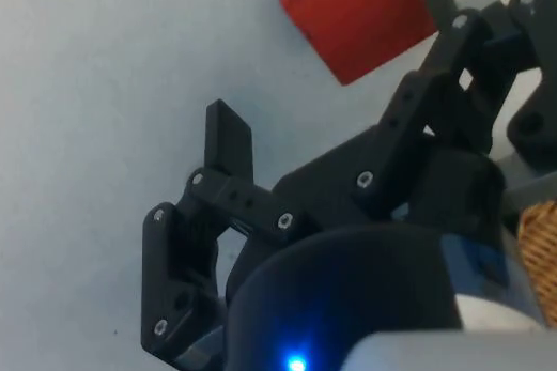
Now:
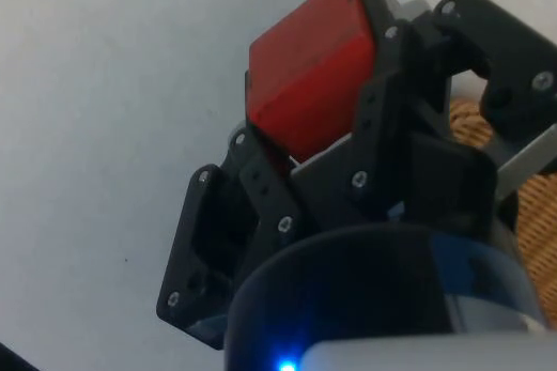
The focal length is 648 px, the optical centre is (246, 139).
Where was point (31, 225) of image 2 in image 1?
[1, 290]
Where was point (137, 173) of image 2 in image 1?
[135, 237]
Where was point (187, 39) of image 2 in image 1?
[210, 85]
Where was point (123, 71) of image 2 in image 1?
[126, 120]
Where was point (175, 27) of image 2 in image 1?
[196, 70]
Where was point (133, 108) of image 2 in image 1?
[135, 163]
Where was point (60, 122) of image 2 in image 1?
[43, 177]
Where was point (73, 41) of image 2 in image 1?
[64, 82]
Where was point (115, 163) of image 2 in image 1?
[109, 224]
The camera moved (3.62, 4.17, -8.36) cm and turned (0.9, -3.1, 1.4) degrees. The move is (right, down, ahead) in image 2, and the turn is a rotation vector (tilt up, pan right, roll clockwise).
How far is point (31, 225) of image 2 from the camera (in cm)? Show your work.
In image 1: (1, 290)
Lens distortion: small
With the camera's turn undone = (1, 290) rotated by (-0.9, 3.1, -1.4) degrees = (43, 303)
Parallax in y = 303 − 225 = 78 px
Pixels from centre = 303 − 139 = 164 px
Depth = (focal length × move down − pixels from centre × move ahead) ÷ parallax = (648 × 4.17 − 164 × (-8.36)) ÷ 78 = (2702.16 − (-1371.04)) ÷ 78 = 4073.2 ÷ 78 = 52.2 cm
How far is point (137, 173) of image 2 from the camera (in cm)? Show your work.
In image 1: (135, 237)
Lens distortion: small
With the camera's turn undone = (135, 237) rotated by (-0.9, 3.1, -1.4) degrees = (173, 249)
Parallax in y = 249 − 173 = 76 px
Pixels from centre = 249 − 139 = 110 px
Depth = (focal length × move down − pixels from centre × move ahead) ÷ parallax = (648 × 4.17 − 110 × (-8.36)) ÷ 76 = (2702.16 − (-919.6)) ÷ 76 = 3621.76 ÷ 76 = 47.7 cm
